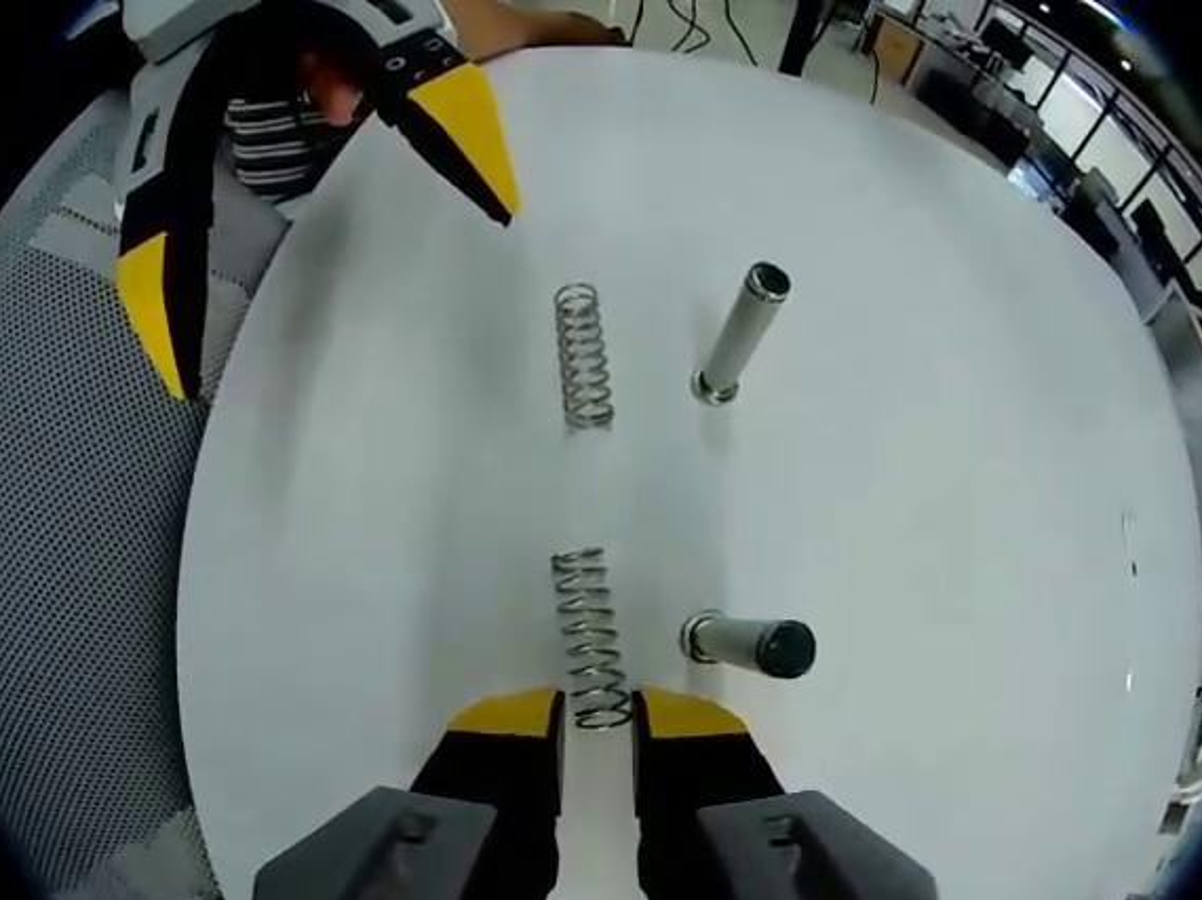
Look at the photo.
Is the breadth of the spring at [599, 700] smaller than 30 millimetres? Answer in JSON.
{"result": true}
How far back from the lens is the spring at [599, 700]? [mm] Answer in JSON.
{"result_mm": 120}
